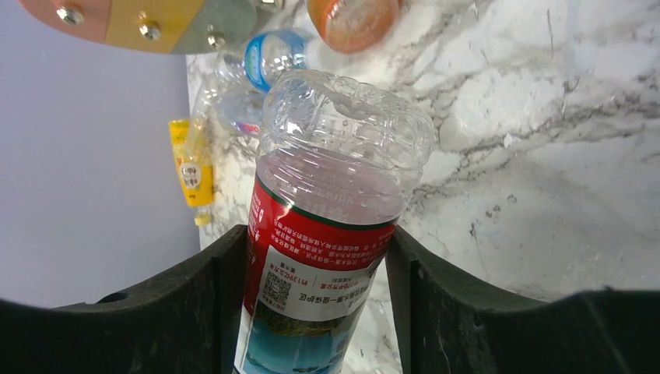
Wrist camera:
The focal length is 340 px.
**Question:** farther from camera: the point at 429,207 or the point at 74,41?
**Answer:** point at 74,41

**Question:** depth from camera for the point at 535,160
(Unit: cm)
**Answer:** 19.9

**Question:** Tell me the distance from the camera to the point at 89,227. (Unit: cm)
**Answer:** 71.4

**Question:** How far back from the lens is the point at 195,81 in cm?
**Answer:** 71.5

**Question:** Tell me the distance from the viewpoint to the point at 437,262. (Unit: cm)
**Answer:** 10.0

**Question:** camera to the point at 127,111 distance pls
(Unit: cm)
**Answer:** 73.5

